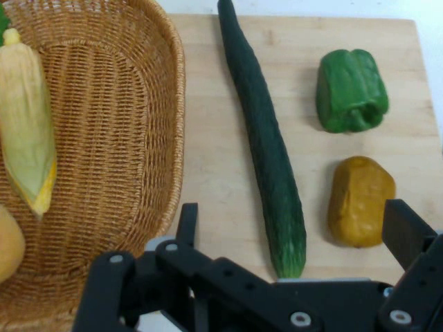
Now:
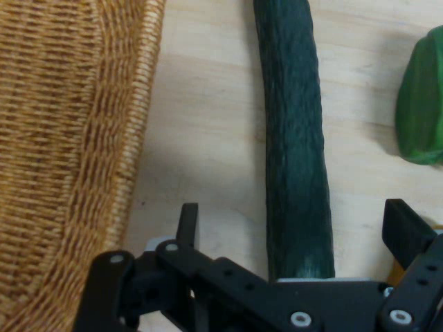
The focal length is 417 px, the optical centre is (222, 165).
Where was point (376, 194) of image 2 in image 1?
[315, 153]
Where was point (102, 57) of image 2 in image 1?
[149, 101]
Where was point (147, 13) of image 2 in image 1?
[179, 65]
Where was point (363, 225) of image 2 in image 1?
[311, 170]
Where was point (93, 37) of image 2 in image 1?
[143, 91]
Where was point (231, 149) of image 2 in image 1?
[228, 140]
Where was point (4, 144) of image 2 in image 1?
[101, 152]
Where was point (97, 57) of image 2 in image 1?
[146, 101]
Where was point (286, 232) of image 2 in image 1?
[266, 168]
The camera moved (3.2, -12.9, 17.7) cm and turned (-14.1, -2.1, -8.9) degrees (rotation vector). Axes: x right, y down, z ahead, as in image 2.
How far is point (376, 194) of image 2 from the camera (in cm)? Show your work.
Same point in image 1: (315, 153)
Lens distortion: small
Corrected for the turn = (315, 153) rotated by (14.1, 2.1, 8.9) degrees = (344, 64)
Shift in y = 64 − 194 = -130 px
Pixels from centre = 64 − 165 = -101 px
Depth = (focal length × move down − pixels from centre × move ahead) / shift = (417 × (-12.9) − (-101) × 17.7) / (-130) = (-5379.3 − (-1787.7)) / (-130) = -3591.6 / (-130) = 27.6 cm
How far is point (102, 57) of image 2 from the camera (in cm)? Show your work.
Same point in image 1: (149, 101)
Lens distortion: small
Corrected for the turn = (149, 101) rotated by (14.1, 2.1, 8.9) degrees = (180, -20)
Shift in x = 180 − 102 = 78 px
Pixels from centre = 180 − 222 = -42 px
Depth = (focal length × move right − pixels from centre × move ahead) / shift = (417 × 3.2 − (-42) × 17.7) / 78 = (1334.4 − (-743.4)) / 78 = 2077.8 / 78 = 26.6 cm
